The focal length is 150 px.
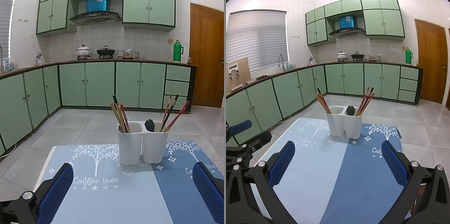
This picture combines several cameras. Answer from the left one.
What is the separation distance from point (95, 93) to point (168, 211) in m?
2.11

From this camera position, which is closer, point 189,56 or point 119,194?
point 119,194

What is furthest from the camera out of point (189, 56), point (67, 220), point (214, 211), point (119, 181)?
point (189, 56)

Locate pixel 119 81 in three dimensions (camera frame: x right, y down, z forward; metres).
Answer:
(0.100, -0.453, 2.140)

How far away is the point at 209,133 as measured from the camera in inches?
60.35

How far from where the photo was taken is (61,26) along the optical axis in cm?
205.7

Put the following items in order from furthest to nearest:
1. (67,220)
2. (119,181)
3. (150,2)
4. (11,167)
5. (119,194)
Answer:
(150,2) → (11,167) → (119,181) → (119,194) → (67,220)

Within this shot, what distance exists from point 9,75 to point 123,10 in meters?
1.73

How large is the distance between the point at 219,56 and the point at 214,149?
197.9 centimetres

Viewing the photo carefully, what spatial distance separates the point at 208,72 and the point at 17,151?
10.478 ft

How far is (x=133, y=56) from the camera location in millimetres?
2077

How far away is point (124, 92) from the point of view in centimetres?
218.5

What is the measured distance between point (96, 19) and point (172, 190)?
2.53m

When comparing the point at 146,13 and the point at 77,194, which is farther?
the point at 146,13

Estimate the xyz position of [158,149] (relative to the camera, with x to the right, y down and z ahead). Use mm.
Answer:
(136, 113, 419)

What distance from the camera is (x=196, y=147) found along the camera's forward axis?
0.50m

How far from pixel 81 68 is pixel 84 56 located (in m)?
0.29

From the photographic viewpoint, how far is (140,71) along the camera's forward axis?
203.0 cm

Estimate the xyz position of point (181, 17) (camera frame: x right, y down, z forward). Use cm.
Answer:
(114.8, -171.3, 203.4)

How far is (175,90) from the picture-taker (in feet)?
6.65

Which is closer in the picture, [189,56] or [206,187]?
[206,187]

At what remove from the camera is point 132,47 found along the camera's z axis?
242.0 centimetres

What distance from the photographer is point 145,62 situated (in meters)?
1.97
